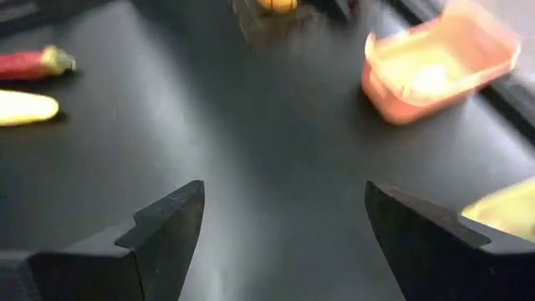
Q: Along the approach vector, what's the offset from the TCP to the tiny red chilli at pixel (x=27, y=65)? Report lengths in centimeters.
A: About 29 cm.
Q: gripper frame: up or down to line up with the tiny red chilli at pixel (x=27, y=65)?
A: Up.
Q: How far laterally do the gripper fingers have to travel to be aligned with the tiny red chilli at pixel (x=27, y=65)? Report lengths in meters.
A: Left: 0.34 m.
